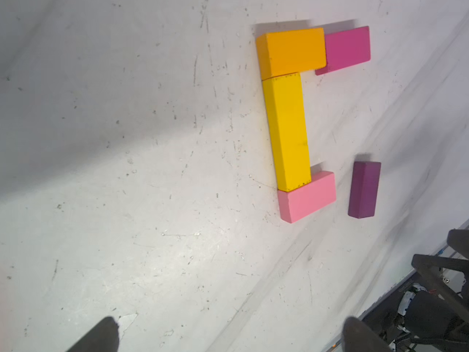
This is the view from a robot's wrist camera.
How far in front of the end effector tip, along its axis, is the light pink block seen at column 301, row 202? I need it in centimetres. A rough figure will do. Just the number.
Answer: 14
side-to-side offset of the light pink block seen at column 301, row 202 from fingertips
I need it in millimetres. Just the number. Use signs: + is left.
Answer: -63
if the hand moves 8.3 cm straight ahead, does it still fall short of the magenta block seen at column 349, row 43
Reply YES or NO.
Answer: YES
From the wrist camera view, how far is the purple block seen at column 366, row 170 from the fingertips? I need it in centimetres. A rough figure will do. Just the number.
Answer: 24
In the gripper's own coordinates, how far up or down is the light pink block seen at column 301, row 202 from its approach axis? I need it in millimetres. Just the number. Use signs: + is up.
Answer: -23
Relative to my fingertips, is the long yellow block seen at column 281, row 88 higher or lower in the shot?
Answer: higher
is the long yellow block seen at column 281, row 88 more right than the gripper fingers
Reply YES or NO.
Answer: YES
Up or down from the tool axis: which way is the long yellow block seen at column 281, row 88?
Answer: up
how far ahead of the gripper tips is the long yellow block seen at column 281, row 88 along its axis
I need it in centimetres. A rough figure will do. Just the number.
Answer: 15
